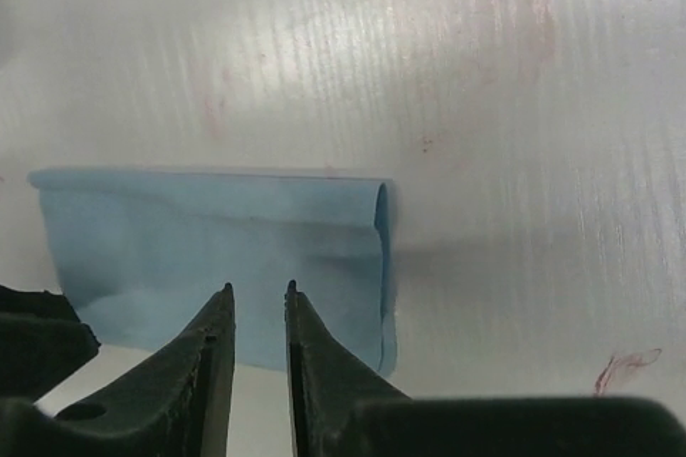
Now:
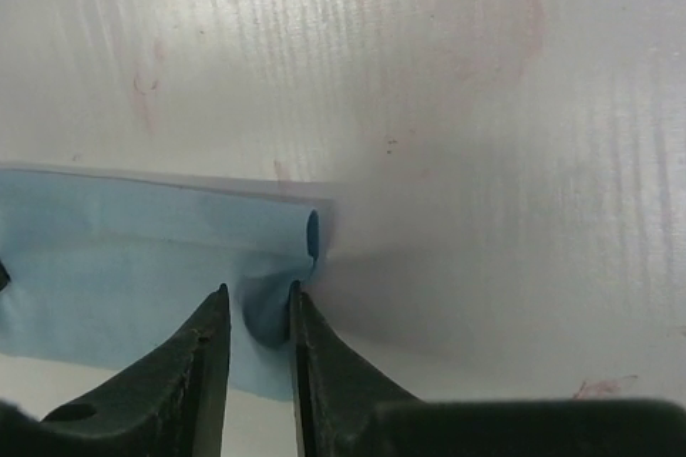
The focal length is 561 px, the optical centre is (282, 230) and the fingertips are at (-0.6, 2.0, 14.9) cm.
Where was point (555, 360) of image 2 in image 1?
[586, 336]
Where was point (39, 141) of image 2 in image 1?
[121, 153]
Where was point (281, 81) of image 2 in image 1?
[330, 94]
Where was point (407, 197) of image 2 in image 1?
[444, 189]
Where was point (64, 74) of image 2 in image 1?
[145, 96]
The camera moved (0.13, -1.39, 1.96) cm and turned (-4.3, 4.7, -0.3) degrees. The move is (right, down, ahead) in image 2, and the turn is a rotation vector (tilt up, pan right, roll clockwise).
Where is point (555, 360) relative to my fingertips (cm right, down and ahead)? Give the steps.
Match in image 1: (586, 336)
Lens distortion: small
Corrected for the turn = (586, 336) rotated by (4.3, -4.7, 0.3) degrees = (526, 291)
Disparity in y = 291 - 360 = -69 px
Pixels from centre = 291 - 230 = 61 px
Depth = (focal length * move down - pixels from centre * move ahead) / disparity = (561 * (-1.39) - 61 * 1.96) / (-69) = (-779.79 - 119.56) / (-69) = -899.35 / (-69) = 13.0 cm
Right of the camera = (x - centre x) * depth / focal length = (555 - 282) * 13.0 / 561 = 6.3 cm
Down from the camera = (y - centre y) * depth / focal length = (360 - 230) * 13.0 / 561 = 3.0 cm
From the fingertips = (right, down, depth) - fingertips = (6.3, 3.0, 13.0) - (-0.6, 2.0, 14.9) = (6.9, 1.0, -1.9) cm
Between the fingers? no
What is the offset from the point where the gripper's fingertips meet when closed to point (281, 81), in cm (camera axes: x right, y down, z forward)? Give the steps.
Match in image 1: (330, 94)
Lens distortion: small
Corrected for the turn = (330, 94) rotated by (4.3, -4.7, 0.3) degrees = (285, 49)
Disparity in y = 49 - 81 = -32 px
Pixels from centre = 49 - 230 = -181 px
Depth = (focal length * move down - pixels from centre * move ahead) / disparity = (561 * (-1.39) - (-181) * 1.96) / (-32) = (-779.79 - (-354.76)) / (-32) = -425.03 / (-32) = 13.3 cm
Right of the camera = (x - centre x) * depth / focal length = (281 - 282) * 13.3 / 561 = 0.0 cm
Down from the camera = (y - centre y) * depth / focal length = (81 - 230) * 13.3 / 561 = -3.5 cm
From the fingertips = (right, down, depth) - fingertips = (0.0, -3.5, 13.3) - (-0.6, 2.0, 14.9) = (0.6, -5.5, -1.6) cm
Between the fingers? no
